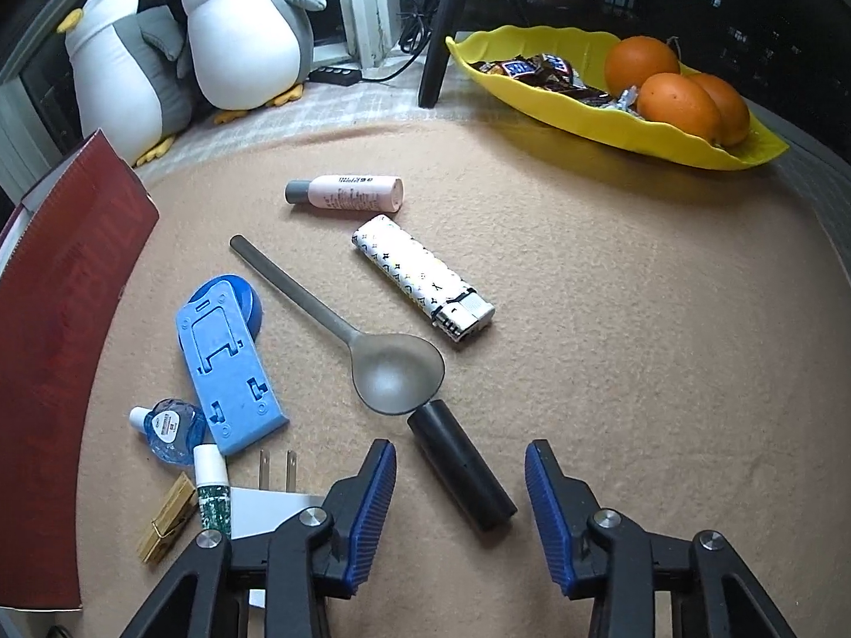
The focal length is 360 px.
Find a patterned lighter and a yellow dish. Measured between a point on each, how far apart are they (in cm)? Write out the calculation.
Patterned lighter: pixel (423, 280), depth ≈ 15.9 cm
Yellow dish: pixel (634, 130), depth ≈ 16.5 cm
Difference across the image ≈ 15.5 cm
Depth difference = 16.5 - 15.9 = 0.6 cm
Distance = √(difference across the image² + depth difference²) = √(15.5² + 0.6²) = 15.5 cm
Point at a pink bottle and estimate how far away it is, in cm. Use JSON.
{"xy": [346, 193], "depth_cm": 17.6}
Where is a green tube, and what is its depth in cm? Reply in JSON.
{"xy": [213, 494], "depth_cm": 11.7}
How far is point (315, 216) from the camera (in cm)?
19.1
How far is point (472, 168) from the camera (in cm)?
20.6
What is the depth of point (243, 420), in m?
0.132
